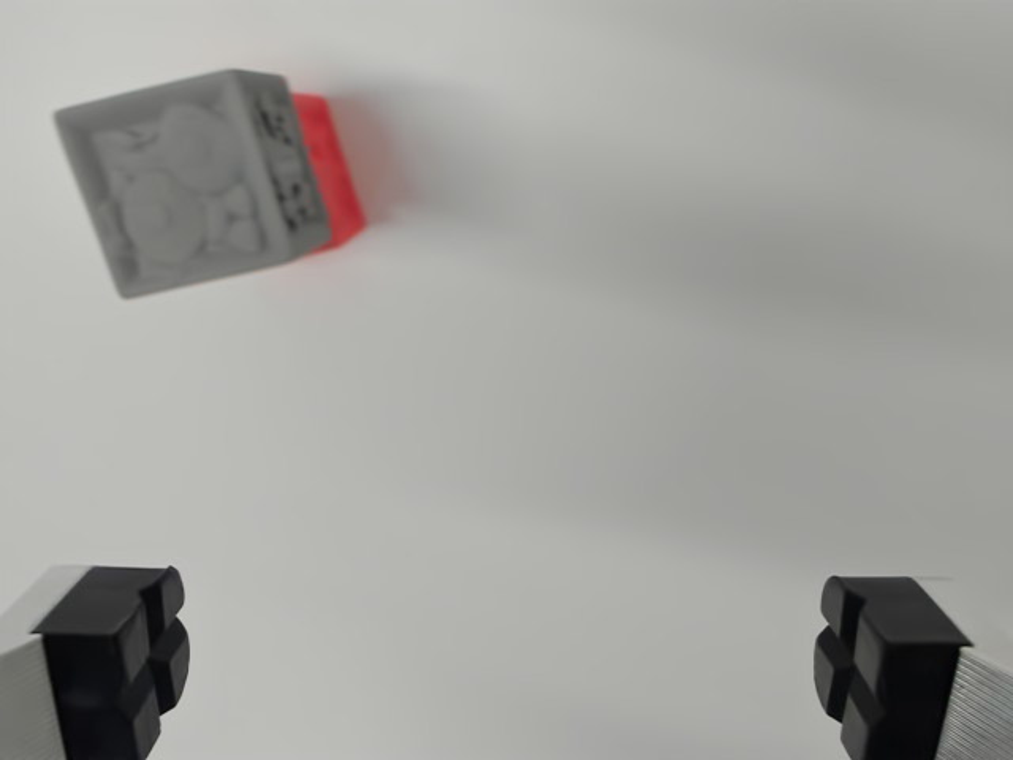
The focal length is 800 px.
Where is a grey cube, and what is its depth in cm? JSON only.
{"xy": [192, 167], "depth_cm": 23.0}
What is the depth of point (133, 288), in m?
0.239
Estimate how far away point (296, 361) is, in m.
0.356
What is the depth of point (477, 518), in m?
0.378
